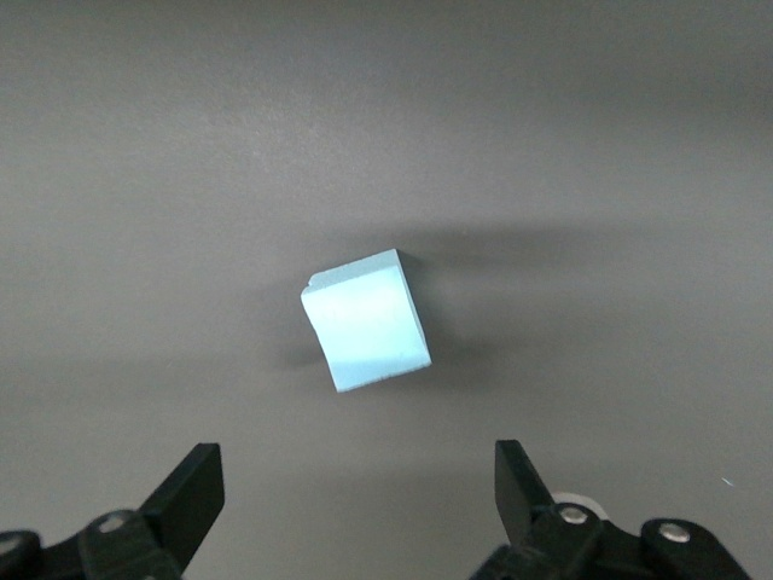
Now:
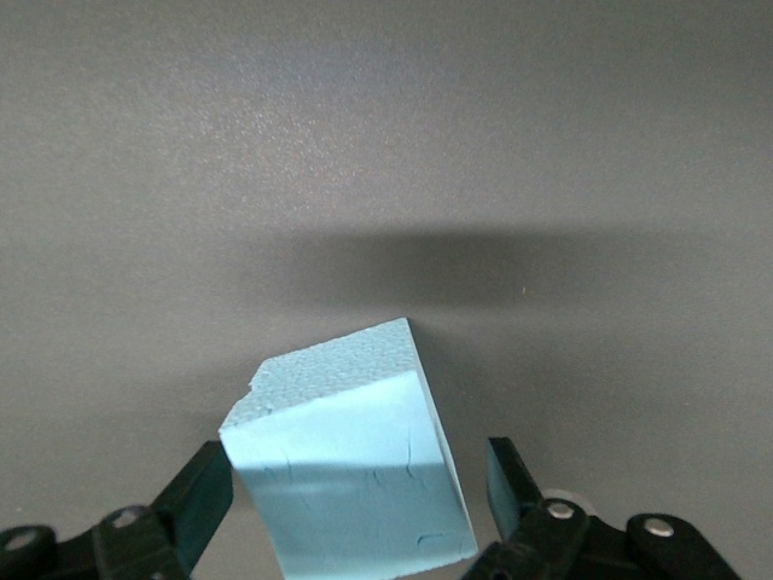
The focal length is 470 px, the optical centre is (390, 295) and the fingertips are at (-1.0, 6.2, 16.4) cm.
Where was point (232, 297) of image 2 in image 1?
[295, 237]
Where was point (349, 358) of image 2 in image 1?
[362, 266]
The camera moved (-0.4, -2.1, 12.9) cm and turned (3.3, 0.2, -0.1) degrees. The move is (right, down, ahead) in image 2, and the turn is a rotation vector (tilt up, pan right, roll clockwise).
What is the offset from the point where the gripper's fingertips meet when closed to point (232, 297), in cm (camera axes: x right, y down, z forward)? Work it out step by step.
In image 1: (295, 237)
Lens distortion: small
Corrected for the turn = (295, 237) rotated by (-3.3, -0.2, 0.1) degrees = (294, 264)
Parallax in x = 294 - 232 = 62 px
Pixels from centre = 294 - 390 = -96 px
Depth = (focal length · move right - pixels from centre · move ahead) / parallax = (470 · (-0.4) - (-96) · 12.9) / 62 = (-188 - (-1238.4)) / 62 = 1050.4 / 62 = 16.9 cm
Right of the camera = (x - centre x) · depth / focal length = (232 - 390) · 16.9 / 470 = -5.7 cm
Down from the camera = (y - centre y) · depth / focal length = (297 - 295) · 16.9 / 470 = 0.1 cm
Offset = (right, down, depth) - fingertips = (-5.7, 0.1, 16.9) - (-1.0, 6.2, 16.4) = (-4.7, -6.1, 0.5) cm
Would closing now pinch that exact spot? no
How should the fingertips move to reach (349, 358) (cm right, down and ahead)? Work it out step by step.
In image 1: (362, 266)
Lens distortion: small
Corrected for the turn = (362, 266) rotated by (-3.3, -0.2, 0.1) degrees = (360, 293)
Parallax in y = 293 - 358 = -65 px
Pixels from centre = 293 - 295 = -2 px
Depth = (focal length · move down - pixels from centre · move ahead) / parallax = (470 · (-2.1) - (-2) · 12.9) / (-65) = (-987 - (-25.8)) / (-65) = -961.2 / (-65) = 14.8 cm
Right of the camera = (x - centre x) · depth / focal length = (349 - 390) · 14.8 / 470 = -1.3 cm
Down from the camera = (y - centre y) · depth / focal length = (358 - 295) · 14.8 / 470 = 2.0 cm
Offset = (right, down, depth) - fingertips = (-1.3, 2.0, 14.8) - (-1.0, 6.2, 16.4) = (-0.3, -4.2, -1.6) cm
Would closing now pinch that exact spot? no
